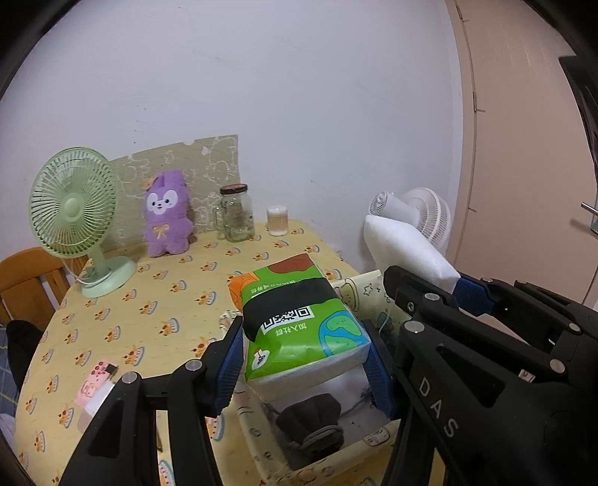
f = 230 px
Operator: From where this photo was taken, how far away is the purple plush bunny seen at (166, 213)? Report lengths in cm. Return JSON.
Robot: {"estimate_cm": 49.6}
Operator: Which would the camera see as farther away: the green tissue pack seen at (295, 322) or the yellow patterned cloth seen at (150, 307)? Return JSON.
Robot: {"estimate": "yellow patterned cloth"}
Operator: Find the distance between the purple plush bunny seen at (166, 213) and the yellow patterned cloth seen at (150, 307). Report lengths in cm. Return JSON.
Robot: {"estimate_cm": 25.6}
Operator: how far between the cotton-swab tub seen at (277, 221) and the green tissue pack seen at (295, 322)
Report lengths in cm. Return JSON.
Robot: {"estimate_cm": 52.6}
Operator: Which of these two is further from the camera: the surface at (242, 193), the surface at (459, 99)? Return JSON.
Robot: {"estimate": "surface at (459, 99)"}
Operator: Tell me the distance from the viewpoint to the cotton-swab tub seen at (277, 221). Report lengths in cm. Return JSON.
Robot: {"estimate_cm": 59.9}
